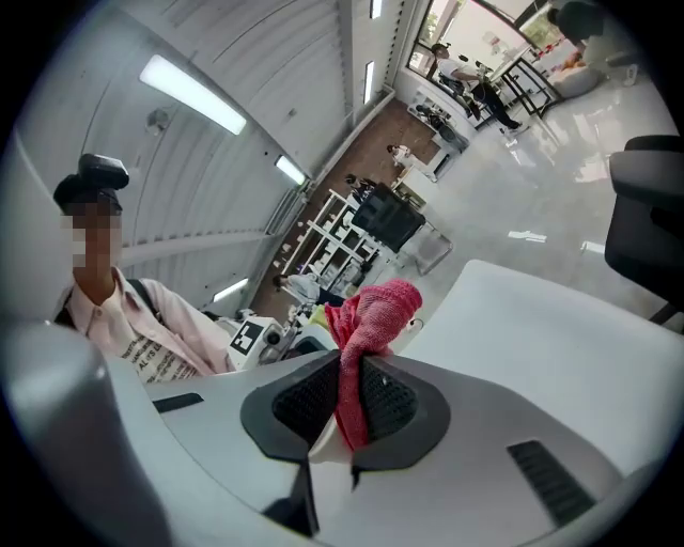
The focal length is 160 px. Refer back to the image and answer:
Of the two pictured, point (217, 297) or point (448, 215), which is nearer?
point (448, 215)

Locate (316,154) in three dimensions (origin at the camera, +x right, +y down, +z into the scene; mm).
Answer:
(-844, -2989, 3494)

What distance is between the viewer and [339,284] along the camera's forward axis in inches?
160.63

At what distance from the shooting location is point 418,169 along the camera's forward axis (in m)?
3.129

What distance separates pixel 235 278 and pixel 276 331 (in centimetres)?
474.7

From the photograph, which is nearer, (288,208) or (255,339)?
(255,339)

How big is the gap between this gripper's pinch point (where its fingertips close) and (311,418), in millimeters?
47

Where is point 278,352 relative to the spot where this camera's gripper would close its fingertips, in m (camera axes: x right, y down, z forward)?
(-0.096, 0.059, 0.101)

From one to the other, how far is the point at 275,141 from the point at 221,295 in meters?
3.431

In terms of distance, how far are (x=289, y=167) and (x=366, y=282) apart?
9.039 feet

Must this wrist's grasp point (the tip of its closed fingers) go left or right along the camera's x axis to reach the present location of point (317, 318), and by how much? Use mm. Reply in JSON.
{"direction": "left", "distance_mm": 470}

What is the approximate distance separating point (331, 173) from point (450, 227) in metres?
3.663

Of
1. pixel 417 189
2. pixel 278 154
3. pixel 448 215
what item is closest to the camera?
pixel 448 215

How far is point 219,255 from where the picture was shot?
2795 millimetres

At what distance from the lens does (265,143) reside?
6.662 feet

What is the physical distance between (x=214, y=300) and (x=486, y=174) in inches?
217.75

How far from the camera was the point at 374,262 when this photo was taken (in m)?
3.876

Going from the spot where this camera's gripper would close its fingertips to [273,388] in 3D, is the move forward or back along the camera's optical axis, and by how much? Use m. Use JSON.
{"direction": "back", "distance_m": 0.053}

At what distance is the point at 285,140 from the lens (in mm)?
2317

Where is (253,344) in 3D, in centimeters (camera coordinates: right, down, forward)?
(-13.9, 10.3, 20.3)

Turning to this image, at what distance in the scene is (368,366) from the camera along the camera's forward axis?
0.285 ft

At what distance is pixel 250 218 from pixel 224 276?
1572mm

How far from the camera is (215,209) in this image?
2042mm

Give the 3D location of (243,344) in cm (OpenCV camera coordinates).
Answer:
(-16.2, 10.8, 20.8)

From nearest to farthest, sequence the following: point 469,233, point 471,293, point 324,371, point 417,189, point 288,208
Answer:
point 324,371 → point 471,293 → point 469,233 → point 417,189 → point 288,208

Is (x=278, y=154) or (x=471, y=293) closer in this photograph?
(x=471, y=293)

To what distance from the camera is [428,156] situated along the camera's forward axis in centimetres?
379.1
